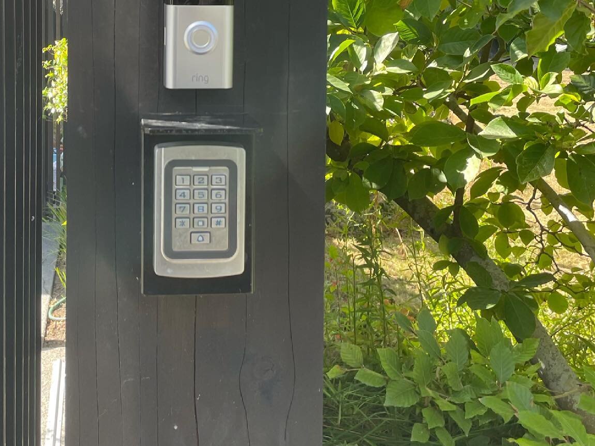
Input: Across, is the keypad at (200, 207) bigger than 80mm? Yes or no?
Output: No.
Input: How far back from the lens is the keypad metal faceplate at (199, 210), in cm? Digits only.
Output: 91.3
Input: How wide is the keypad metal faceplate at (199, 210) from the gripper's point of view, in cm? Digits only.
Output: 7.8
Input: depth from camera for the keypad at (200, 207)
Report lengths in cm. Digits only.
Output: 91.3
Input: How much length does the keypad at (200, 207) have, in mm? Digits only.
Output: 68
